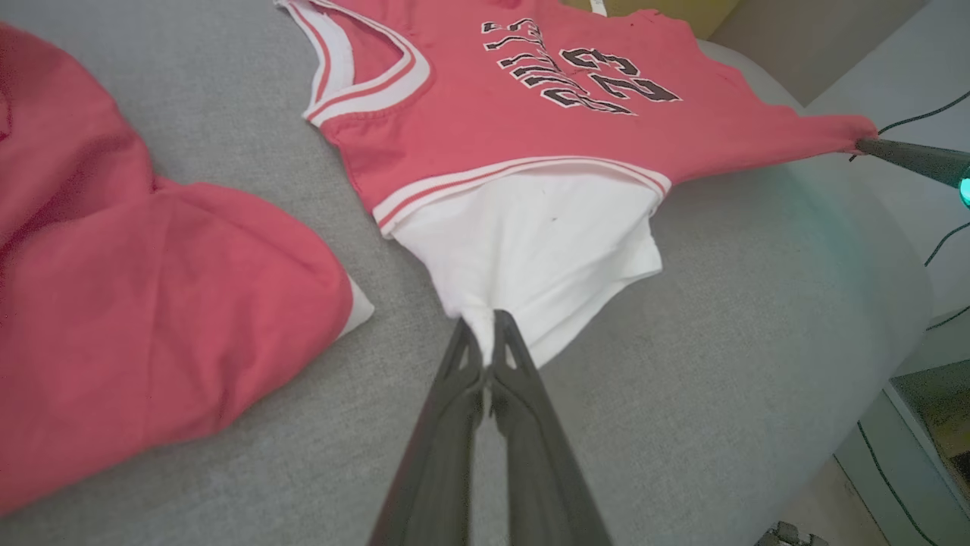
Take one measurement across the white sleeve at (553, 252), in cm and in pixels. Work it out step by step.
Real span ≈ 7.3 cm
Edge pixels: (501, 177), (596, 314)
Apparent span = √((596 − 501)² + (314 − 177)²) = 167 px
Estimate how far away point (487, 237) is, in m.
0.136
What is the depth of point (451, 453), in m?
0.063
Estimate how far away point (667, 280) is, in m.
0.240
